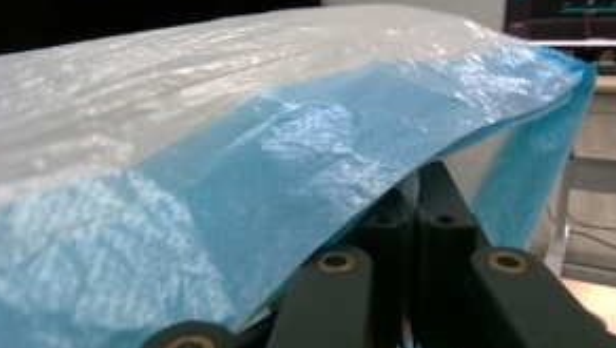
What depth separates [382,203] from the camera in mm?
87

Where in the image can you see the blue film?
(169,152)

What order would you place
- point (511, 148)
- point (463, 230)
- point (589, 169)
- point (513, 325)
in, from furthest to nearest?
point (589, 169), point (511, 148), point (463, 230), point (513, 325)

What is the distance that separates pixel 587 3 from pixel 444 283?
6.082 ft

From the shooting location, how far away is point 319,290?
0.065 metres

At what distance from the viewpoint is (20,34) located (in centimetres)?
107.5

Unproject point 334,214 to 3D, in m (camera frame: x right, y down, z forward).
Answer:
(0.005, 0.007, 0.083)

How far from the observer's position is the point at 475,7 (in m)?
1.625

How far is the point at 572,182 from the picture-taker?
1729 mm

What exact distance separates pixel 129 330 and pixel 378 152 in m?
0.054

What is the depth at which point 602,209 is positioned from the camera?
2.106m

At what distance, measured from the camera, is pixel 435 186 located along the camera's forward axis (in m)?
0.089

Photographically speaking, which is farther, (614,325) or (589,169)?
(589,169)

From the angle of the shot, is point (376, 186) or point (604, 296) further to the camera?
point (604, 296)

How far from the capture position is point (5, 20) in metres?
1.043

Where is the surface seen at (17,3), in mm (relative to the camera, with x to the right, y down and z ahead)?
(-630, -375, 1054)

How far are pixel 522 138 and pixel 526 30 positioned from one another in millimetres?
1756

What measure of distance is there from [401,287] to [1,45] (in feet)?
3.998
